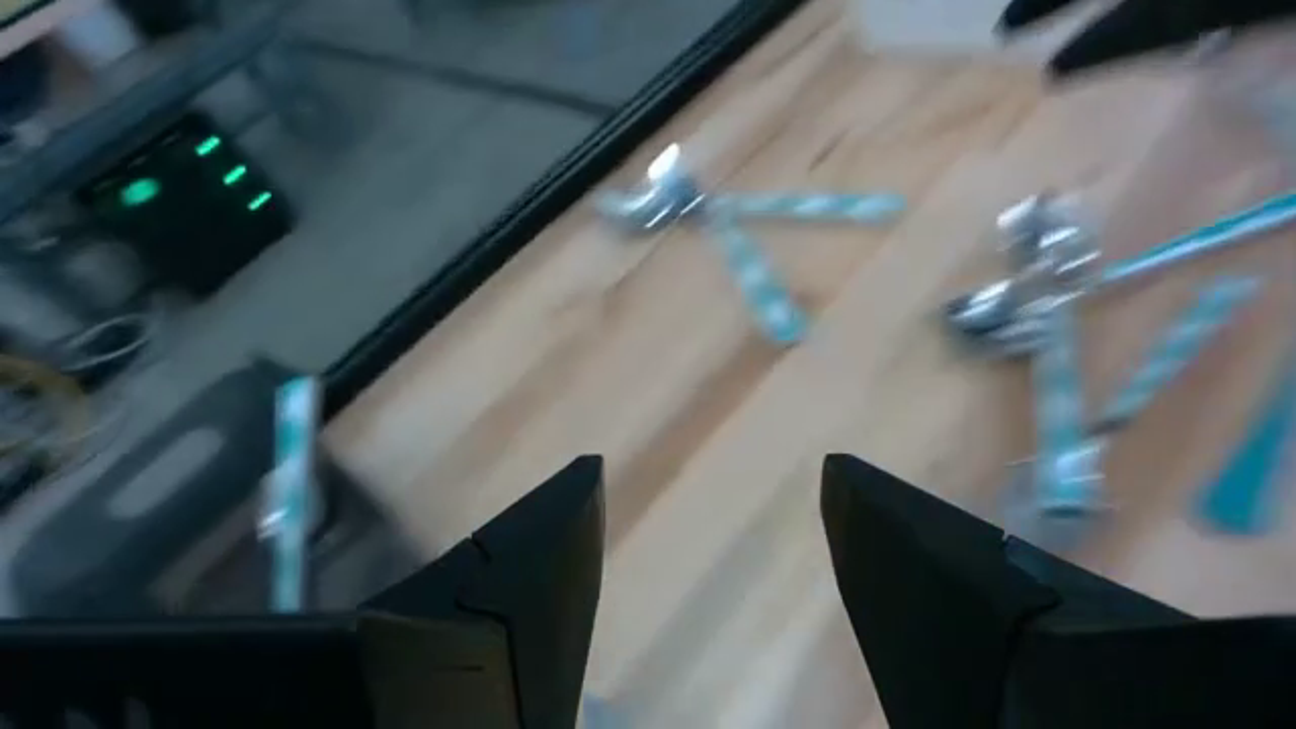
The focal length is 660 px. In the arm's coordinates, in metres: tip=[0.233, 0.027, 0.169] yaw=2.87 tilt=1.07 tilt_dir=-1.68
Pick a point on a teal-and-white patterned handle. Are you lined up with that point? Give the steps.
Teal-and-white patterned handle: pixel (1177, 347)
Going straight down, the gripper lands at: (819, 726)
Error right in the image ≈ 0.187 m
Error up in the image ≈ 0.146 m
Image right, in the arm's axes = (cos(yaw), sin(yaw)) = (cos(2.87), sin(2.87)) = (-0.963, 0.268)
Image up, in the arm's axes = (-sin(yaw), cos(yaw)) = (-0.268, -0.963)
Move = error right × image right + error up × image up = 0.187 × (-0.963, 0.268) + 0.146 × (-0.268, -0.963) = (-0.219, -0.090) m
Target = tip + move = (0.233, 0.027) + (-0.219, -0.090) = (0.014, -0.063) m
Distance to move = √((-0.219)² + (-0.090)²) = 0.237 m
Lined up (within 0.02 m)? 0.237 ≥ 0.02, so no
